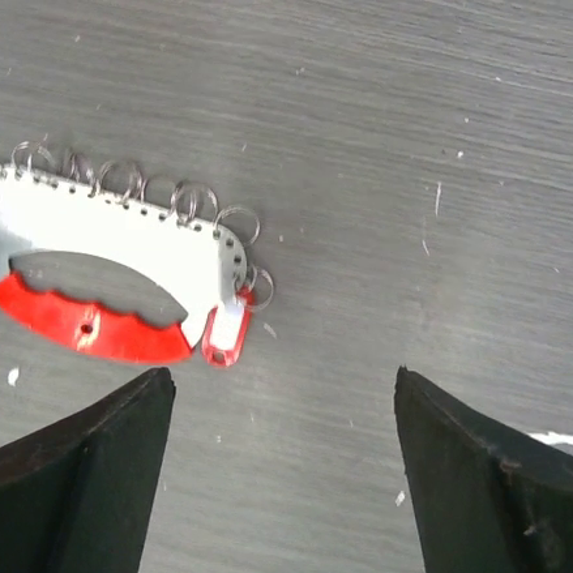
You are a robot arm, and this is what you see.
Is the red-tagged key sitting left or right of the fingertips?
left
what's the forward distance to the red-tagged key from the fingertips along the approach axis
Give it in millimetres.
89 millimetres
